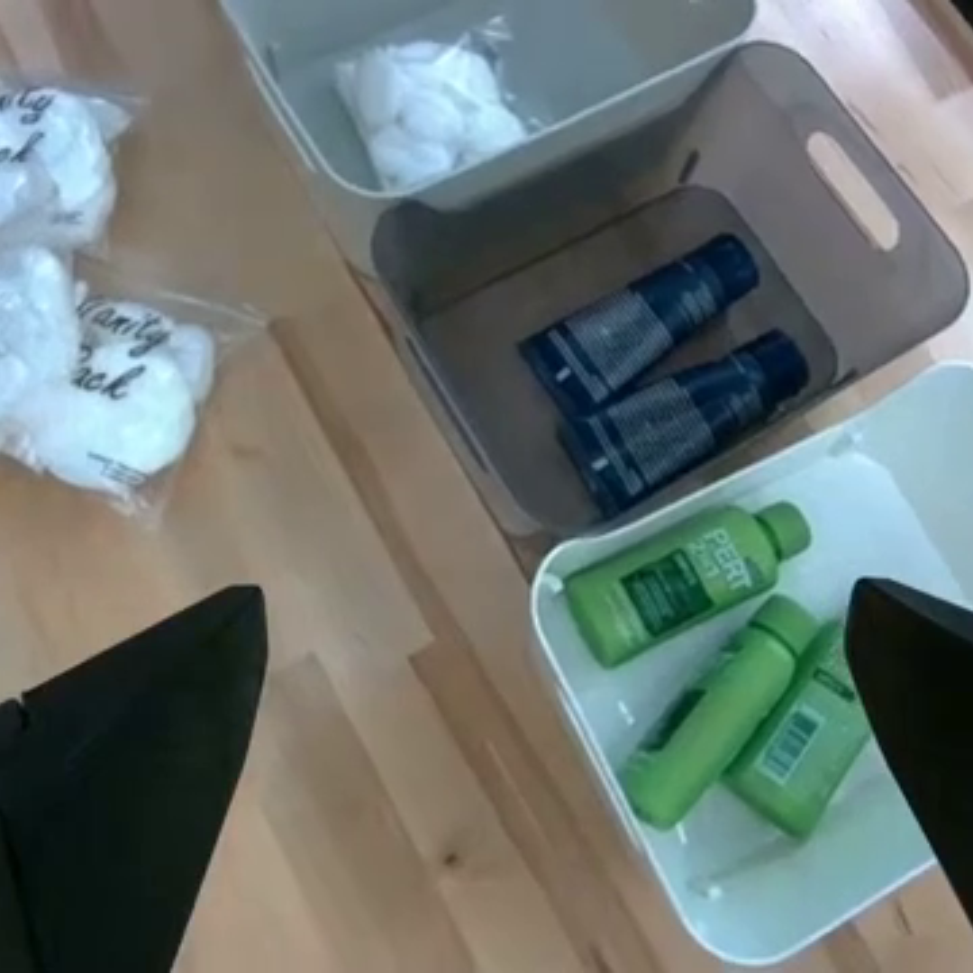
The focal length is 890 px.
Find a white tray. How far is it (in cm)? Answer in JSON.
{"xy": [890, 477], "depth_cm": 38.3}
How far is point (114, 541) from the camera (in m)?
0.352
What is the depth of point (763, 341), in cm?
36.9
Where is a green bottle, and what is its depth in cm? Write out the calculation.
Pixel: (704, 566)
Opposite edges: (578, 628), (801, 517)
Apparent size = √((801 − 578)² + (628 − 517)²) = 249 px
Real size ≈ 10.0 cm
Depth = focal length × real size ÷ apparent size = 890 × 10.0 ÷ 249 = 35.7 cm
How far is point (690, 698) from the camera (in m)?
0.323
